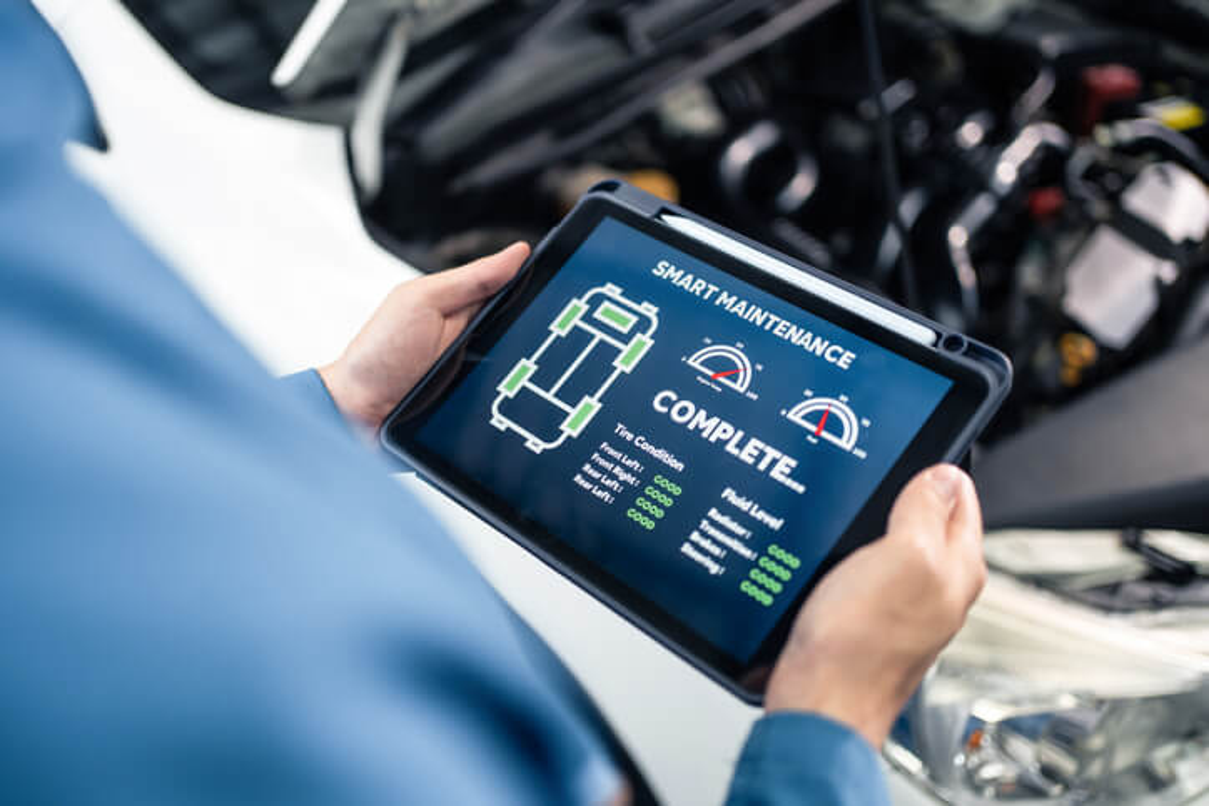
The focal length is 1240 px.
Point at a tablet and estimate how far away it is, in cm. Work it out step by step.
Position in the image: (688, 423)
Opposite edges: (408, 397), (964, 448)
Apparent size = sqrt((964 - 408)^2 + (448 - 397)^2) = 558 px
Real size ≈ 28.5 cm
Depth = focal length * real size / apparent size = 1240 * 28.5 / 558 = 63.3 cm
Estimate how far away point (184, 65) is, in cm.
87.2
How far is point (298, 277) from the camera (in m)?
0.809
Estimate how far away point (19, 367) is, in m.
0.394
